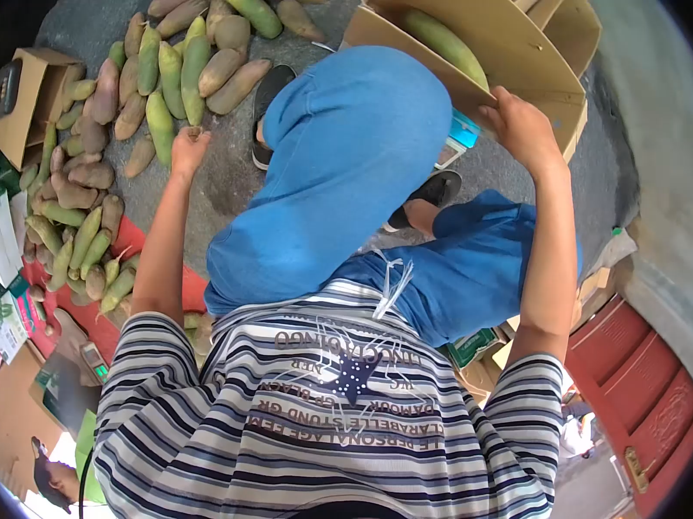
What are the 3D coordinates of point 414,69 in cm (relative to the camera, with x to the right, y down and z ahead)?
(4.7, -12.8, 14.2)

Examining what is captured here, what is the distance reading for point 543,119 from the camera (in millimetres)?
210

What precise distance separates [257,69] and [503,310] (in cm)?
63.4

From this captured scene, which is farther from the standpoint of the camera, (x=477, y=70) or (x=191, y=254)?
(x=191, y=254)

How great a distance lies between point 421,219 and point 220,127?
0.511 meters

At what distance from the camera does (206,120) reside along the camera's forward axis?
0.499 metres

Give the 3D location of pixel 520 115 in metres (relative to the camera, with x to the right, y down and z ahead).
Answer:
(0.193, -0.156, 0.215)

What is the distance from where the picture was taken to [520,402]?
200mm

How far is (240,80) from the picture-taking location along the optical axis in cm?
43.0

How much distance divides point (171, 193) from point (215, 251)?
117 mm

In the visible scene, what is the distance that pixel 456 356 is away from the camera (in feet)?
2.232

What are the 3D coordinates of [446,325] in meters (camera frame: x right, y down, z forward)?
(0.158, 0.104, 0.391)

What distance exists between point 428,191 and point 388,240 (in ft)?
0.601

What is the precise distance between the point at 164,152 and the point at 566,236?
74.8cm

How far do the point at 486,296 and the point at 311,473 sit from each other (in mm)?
307

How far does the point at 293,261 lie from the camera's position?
0.249 metres

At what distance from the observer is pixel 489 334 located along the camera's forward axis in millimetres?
641

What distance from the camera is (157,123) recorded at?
0.427m

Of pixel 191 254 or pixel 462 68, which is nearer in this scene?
pixel 462 68

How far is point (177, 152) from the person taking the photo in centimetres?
34.8
